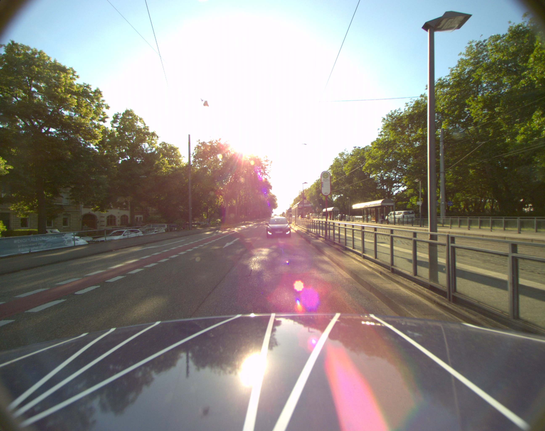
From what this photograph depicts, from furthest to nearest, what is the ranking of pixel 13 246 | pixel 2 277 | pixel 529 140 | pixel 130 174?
pixel 130 174 > pixel 529 140 > pixel 13 246 > pixel 2 277

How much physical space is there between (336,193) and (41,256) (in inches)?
2871

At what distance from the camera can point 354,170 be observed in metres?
45.6

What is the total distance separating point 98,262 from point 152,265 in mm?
3050

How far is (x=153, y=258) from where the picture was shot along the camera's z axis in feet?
27.6

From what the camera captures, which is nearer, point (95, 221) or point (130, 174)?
point (130, 174)

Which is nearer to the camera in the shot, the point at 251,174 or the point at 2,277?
the point at 2,277

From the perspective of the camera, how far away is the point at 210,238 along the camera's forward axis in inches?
607

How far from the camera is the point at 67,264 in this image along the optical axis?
7.94 meters

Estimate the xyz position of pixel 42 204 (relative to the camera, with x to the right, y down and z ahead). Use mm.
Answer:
(-20208, -1133, 16754)

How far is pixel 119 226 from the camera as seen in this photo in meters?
41.1

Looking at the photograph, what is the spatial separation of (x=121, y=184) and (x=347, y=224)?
31.6m

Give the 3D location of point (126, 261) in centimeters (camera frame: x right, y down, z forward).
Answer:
(-619, 185, 803)

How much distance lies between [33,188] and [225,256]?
808 inches

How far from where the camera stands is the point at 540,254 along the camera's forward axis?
7397mm

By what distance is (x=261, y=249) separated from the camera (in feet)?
32.2

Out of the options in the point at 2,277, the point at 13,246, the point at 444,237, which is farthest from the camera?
the point at 444,237

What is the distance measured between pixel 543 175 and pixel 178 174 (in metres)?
40.1

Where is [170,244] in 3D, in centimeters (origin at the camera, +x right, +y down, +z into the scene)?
(-702, 182, 1306)

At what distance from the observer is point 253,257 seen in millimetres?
7938

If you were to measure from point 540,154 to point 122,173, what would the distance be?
4345 cm

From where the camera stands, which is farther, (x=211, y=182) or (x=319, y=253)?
(x=211, y=182)

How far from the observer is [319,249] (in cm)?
854
